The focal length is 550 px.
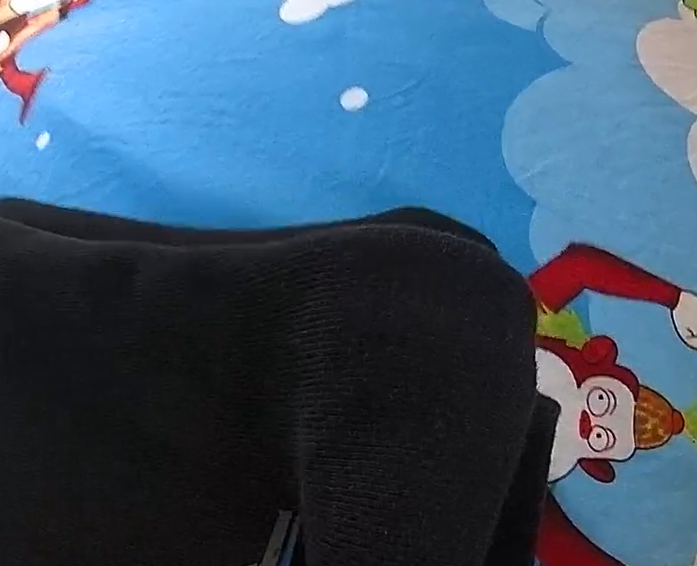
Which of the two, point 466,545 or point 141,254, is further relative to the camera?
point 141,254

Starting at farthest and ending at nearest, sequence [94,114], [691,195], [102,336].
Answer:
1. [94,114]
2. [691,195]
3. [102,336]

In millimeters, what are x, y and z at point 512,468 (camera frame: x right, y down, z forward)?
(32, 35, 100)

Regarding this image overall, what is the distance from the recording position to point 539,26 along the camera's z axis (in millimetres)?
229

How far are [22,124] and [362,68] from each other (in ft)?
0.80

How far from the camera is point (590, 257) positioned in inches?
7.19

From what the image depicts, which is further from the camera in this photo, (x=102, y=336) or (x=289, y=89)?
(x=289, y=89)

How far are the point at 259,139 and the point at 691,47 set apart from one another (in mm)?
204

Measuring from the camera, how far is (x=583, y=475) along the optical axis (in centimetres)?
15.7

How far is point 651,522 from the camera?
0.14m

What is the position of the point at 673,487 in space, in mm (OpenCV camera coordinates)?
(105, 61, 147)

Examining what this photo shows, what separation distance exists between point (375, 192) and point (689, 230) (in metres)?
0.12

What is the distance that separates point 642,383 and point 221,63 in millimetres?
250

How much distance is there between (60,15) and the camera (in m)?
0.38

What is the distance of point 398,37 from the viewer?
0.25m

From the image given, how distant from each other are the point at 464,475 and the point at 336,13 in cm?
24.8

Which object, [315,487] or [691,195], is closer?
[315,487]

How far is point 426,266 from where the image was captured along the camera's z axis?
112mm

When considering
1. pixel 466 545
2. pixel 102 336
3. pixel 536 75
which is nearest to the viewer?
pixel 466 545

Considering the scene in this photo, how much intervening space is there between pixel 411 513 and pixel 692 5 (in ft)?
0.89

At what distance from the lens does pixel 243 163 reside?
24.3cm

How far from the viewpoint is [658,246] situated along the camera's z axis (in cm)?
17.7

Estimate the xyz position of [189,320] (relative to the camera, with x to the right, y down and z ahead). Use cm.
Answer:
(-4.0, 0.9, 13.7)
